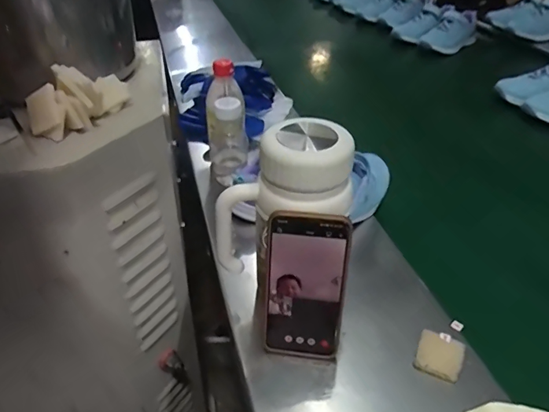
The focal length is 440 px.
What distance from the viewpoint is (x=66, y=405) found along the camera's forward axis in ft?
2.23

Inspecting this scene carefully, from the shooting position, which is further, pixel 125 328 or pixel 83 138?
pixel 125 328

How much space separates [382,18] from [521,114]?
625mm

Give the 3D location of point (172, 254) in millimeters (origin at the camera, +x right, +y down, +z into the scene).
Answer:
(-149, 71, 631)

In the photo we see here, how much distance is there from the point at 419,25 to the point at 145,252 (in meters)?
1.08

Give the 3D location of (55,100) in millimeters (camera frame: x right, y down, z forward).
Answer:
(-231, -111, 452)

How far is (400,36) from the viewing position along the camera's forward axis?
50.47 inches

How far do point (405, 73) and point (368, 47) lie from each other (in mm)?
225

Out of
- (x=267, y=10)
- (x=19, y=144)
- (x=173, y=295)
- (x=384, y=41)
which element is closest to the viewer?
(x=19, y=144)

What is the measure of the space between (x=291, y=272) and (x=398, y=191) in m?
0.51

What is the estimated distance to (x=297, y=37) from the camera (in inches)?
63.68

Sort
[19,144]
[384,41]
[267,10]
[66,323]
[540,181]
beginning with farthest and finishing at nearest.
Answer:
[267,10] → [384,41] → [540,181] → [66,323] → [19,144]

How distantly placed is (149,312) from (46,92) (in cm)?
33.6

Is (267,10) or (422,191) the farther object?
(267,10)

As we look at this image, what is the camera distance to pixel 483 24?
1.33m

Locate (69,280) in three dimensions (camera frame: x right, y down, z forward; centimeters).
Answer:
(-24.7, 9.0, 51.6)

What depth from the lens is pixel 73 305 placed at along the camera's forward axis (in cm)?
55.2

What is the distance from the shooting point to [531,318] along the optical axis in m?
0.82

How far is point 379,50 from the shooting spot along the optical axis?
1.46 meters

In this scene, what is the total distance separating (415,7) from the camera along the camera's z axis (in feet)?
4.44

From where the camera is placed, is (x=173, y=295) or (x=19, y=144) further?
(x=173, y=295)

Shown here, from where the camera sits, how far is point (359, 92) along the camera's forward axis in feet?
4.79

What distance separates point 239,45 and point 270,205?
2.09 m
